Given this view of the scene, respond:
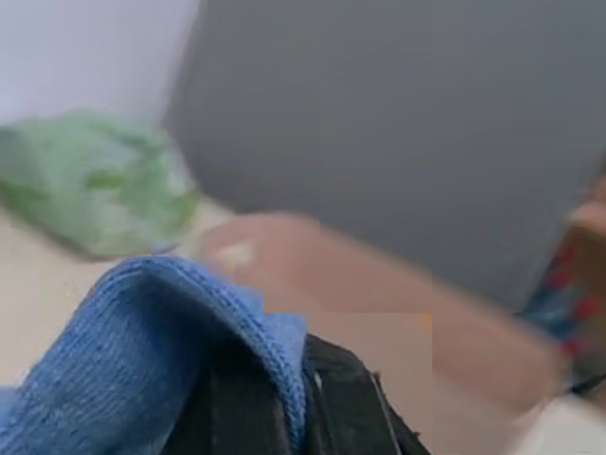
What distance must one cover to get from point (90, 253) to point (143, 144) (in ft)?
0.469

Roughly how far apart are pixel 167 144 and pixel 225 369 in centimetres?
61.7

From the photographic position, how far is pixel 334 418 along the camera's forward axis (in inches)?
2.79

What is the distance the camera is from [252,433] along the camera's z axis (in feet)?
0.218

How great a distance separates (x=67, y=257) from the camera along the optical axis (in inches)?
22.51

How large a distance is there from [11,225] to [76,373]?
571 millimetres

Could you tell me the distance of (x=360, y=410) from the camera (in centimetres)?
7.3

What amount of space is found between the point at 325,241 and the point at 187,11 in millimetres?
517

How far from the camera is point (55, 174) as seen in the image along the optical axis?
0.575 metres

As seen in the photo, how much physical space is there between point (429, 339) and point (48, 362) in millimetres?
477

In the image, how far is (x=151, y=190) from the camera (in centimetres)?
64.0

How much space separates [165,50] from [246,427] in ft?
3.056

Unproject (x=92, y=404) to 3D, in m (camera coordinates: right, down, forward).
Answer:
(-0.024, 0.020, 0.077)

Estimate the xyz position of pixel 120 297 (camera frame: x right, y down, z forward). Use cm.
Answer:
(-2.1, 0.8, 7.8)

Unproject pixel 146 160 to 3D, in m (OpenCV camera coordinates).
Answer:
(-0.149, -0.063, 0.655)

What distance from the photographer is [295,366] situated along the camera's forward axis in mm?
76

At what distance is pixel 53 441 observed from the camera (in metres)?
0.076

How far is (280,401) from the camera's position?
0.236 ft
